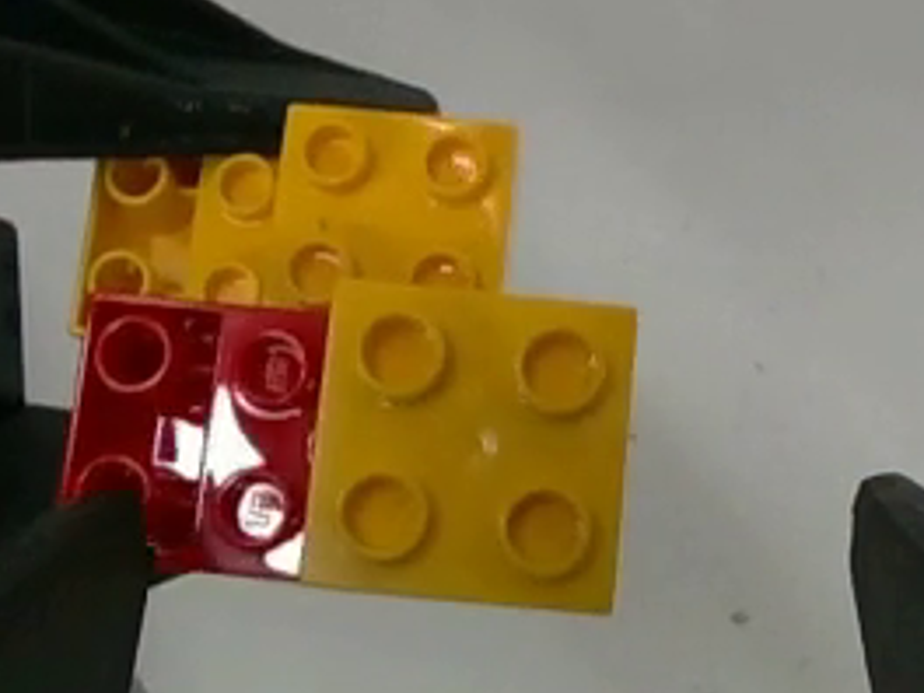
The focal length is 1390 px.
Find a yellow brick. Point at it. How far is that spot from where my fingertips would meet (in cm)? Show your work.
Where the fingertips would meet: pixel (497, 511), depth ~ 14.9 cm
Yellow brick: pixel (474, 442), depth ~ 14.7 cm
Ahead = object depth - fingertip depth = 14.7 - 14.9 = -0.2 cm
Right of the fingertips ~ -0.2 cm
Down from the fingertips ~ -0.8 cm
Straight-line distance = sqrt(ahead**2 + right**2 + down**2) = sqrt((-0.2)**2 + (-0.2)**2 + (-0.8)**2) = 0.8 cm
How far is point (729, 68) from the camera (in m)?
0.473
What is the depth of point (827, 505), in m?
0.418
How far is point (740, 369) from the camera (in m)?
0.444
